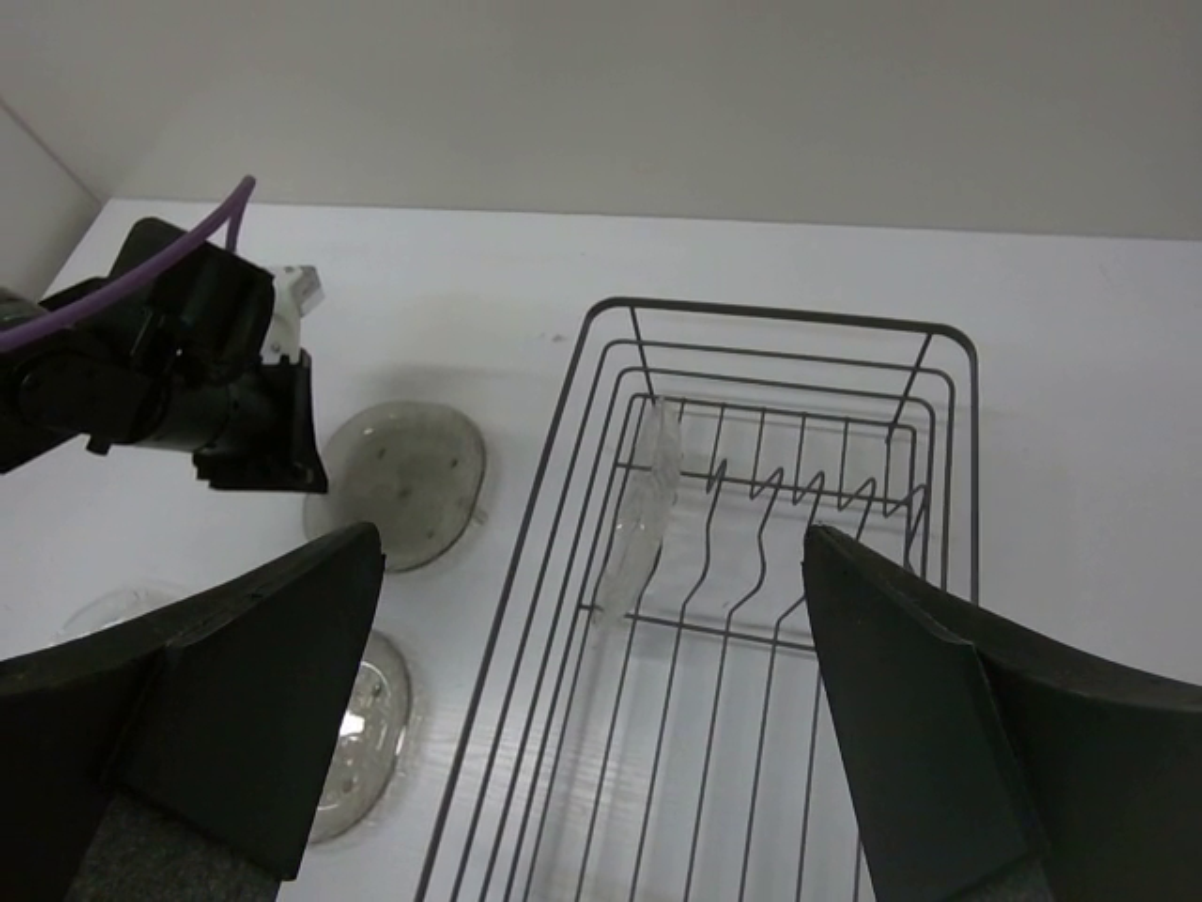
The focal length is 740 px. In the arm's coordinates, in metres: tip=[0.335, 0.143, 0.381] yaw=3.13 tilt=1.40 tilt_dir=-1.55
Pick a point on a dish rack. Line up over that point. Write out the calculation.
Dish rack: at (648, 756)
Where the gripper would land: (709, 764)
Gap right in the picture ≈ -0.038 m
Gap up in the picture ≈ 0.006 m
Picture right, in the arm's axes = (cos(yaw), sin(yaw)) = (cos(3.13), sin(3.13)) = (-1.000, 0.012)
Picture up, in the arm's axes = (-sin(yaw), cos(yaw)) = (-0.012, -1.000)
Move = gap right · picture right + gap up · picture up = -0.038 · (-1.000, 0.012) + 0.006 · (-0.012, -1.000) = (0.038, -0.006) m
Goal = tip + move = (0.335, 0.143) + (0.038, -0.006) = (0.373, 0.137) m
Distance to move = √(0.038² + (-0.006)²) = 0.038 m
Lined up before moving (within 0.02 m)? 0.038 ≥ 0.02, so no
